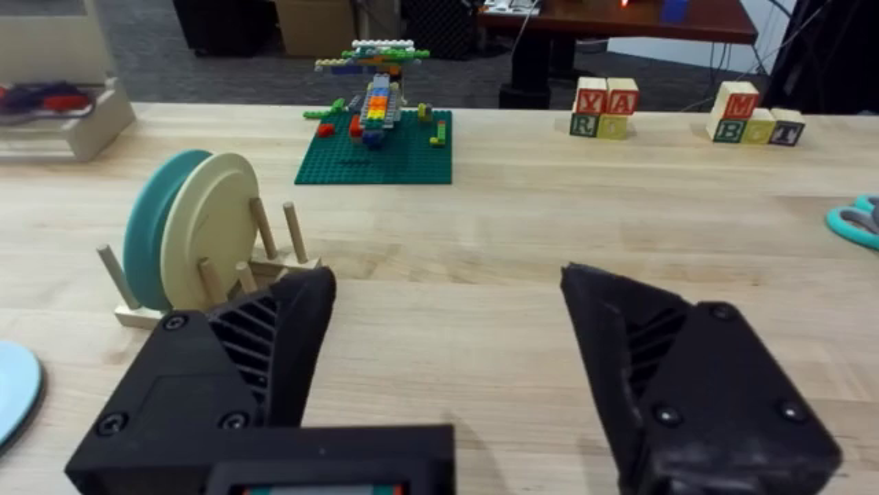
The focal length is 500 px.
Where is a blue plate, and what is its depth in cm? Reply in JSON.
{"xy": [144, 231], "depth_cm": 30.2}
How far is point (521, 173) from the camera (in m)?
0.526
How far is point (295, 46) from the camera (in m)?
3.193
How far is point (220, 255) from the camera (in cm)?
34.5
